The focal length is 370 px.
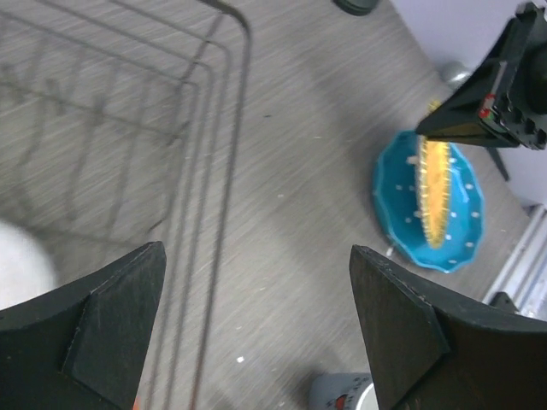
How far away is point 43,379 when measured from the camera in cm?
6.6

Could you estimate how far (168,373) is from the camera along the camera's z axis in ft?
1.047

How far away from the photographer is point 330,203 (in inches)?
17.38

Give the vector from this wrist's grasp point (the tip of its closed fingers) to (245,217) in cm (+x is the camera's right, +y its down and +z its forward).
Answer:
(-2.2, -0.6, 23.7)

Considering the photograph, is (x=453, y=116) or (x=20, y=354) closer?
(x=20, y=354)

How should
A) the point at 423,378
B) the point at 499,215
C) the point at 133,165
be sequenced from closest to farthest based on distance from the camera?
the point at 423,378 → the point at 133,165 → the point at 499,215

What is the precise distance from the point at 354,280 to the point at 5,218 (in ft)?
0.938

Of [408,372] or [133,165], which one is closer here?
[408,372]

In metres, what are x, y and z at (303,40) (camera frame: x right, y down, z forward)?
(0.039, -0.213, 0.478)

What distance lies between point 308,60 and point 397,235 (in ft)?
0.813

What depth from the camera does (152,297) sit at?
5.20 inches

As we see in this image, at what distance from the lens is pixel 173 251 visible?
1.130 feet

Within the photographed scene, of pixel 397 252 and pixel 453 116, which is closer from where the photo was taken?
pixel 453 116

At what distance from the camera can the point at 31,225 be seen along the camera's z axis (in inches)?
11.60

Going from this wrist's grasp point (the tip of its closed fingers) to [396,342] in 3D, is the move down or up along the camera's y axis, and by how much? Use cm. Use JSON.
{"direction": "down", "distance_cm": 1.9}

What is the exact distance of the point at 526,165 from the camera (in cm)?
63.3

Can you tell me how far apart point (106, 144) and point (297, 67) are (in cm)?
25.2

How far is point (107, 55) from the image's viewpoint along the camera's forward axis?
0.355m

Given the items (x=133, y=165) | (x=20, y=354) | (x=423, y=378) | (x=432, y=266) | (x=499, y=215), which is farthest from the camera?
(x=499, y=215)

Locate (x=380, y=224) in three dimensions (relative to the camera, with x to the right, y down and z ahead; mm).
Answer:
(134, 24, 467)

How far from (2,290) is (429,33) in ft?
2.128

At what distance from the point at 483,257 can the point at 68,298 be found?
0.587 meters

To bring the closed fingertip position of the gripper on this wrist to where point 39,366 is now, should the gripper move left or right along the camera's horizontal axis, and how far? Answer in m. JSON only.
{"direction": "left", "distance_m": 0.034}

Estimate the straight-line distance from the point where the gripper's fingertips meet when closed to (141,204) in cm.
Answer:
22.4

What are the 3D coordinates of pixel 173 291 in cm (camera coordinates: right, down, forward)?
(-9.2, 8.0, 33.6)

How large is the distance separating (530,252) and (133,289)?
2.214 ft

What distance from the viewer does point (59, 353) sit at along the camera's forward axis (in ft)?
0.235
